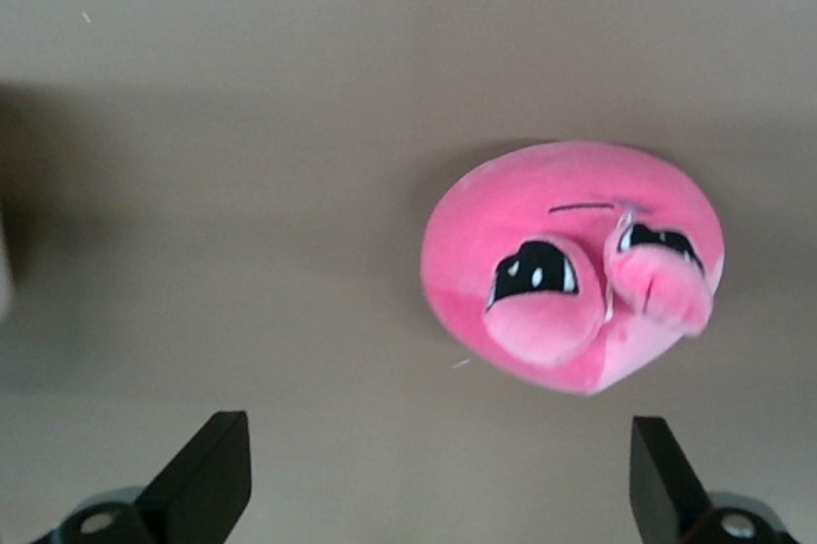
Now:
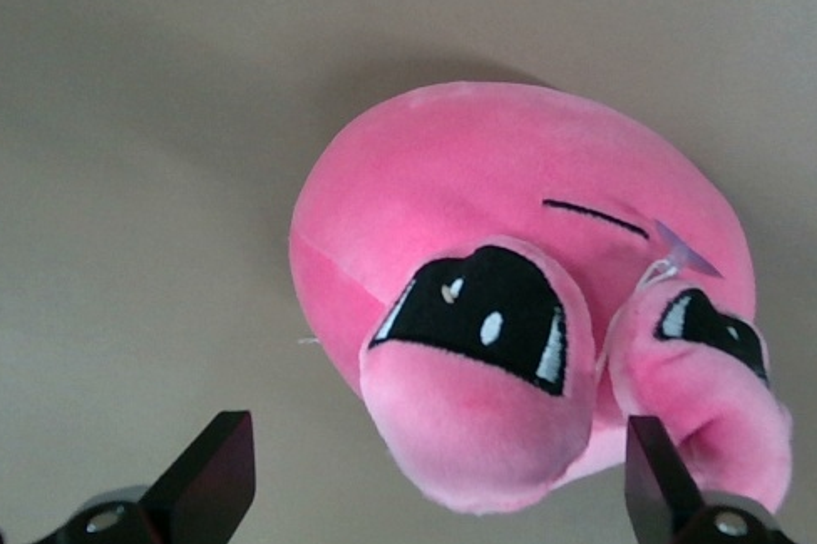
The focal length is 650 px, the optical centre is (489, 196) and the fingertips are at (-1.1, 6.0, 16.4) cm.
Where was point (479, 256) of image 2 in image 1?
[521, 249]
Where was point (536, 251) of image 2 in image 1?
[549, 235]
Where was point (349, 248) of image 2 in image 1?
[459, 278]
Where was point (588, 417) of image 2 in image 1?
[597, 300]
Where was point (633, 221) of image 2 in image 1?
[601, 202]
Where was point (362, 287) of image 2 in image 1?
[474, 294]
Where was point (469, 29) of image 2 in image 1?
[481, 127]
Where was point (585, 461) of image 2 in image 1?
[633, 339]
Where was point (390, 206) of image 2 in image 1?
[472, 246]
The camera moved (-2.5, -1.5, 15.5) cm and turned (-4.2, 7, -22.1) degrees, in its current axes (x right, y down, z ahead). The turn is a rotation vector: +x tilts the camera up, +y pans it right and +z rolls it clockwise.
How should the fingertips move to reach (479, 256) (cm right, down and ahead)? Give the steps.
Same point in image 1: (521, 249)
Lens distortion: small
Corrected for the turn = (521, 249) rotated by (4.2, -7, 22.1) degrees = (430, 195)
Parallax in y = 195 - 256 = -61 px
Pixels from centre = 195 - 196 = -1 px
Depth = (focal length * move down - pixels from centre * move ahead) / parallax = (650 * (-1.5) - (-1) * 15.5) / (-61) = (-975 - (-15.5)) / (-61) = -959.5 / (-61) = 15.7 cm
Right of the camera = (x - centre x) * depth / focal length = (479 - 489) * 15.7 / 650 = -0.2 cm
Down from the camera = (y - centre y) * depth / focal length = (256 - 196) * 15.7 / 650 = 1.4 cm
Offset = (right, down, depth) - fingertips = (-0.2, 1.4, 15.7) - (-1.1, 6.0, 16.4) = (0.9, -4.6, -0.7) cm
Between the fingers? no
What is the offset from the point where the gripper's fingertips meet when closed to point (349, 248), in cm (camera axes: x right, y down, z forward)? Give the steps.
Same point in image 1: (459, 278)
Lens distortion: small
Corrected for the turn = (459, 278) rotated by (4.2, -7, 22.1) degrees = (361, 199)
Parallax in y = 199 - 248 = -49 px
Pixels from centre = 199 - 196 = 3 px
Depth = (focal length * move down - pixels from centre * move ahead) / parallax = (650 * (-1.5) - 3 * 15.5) / (-49) = (-975 - 46.5) / (-49) = -1021.5 / (-49) = 20.8 cm
Right of the camera = (x - centre x) * depth / focal length = (349 - 489) * 20.8 / 650 = -4.5 cm
Down from the camera = (y - centre y) * depth / focal length = (248 - 196) * 20.8 / 650 = 1.7 cm
Offset = (right, down, depth) - fingertips = (-4.5, 1.7, 20.8) - (-1.1, 6.0, 16.4) = (-3.4, -4.3, 4.4) cm
Between the fingers? no
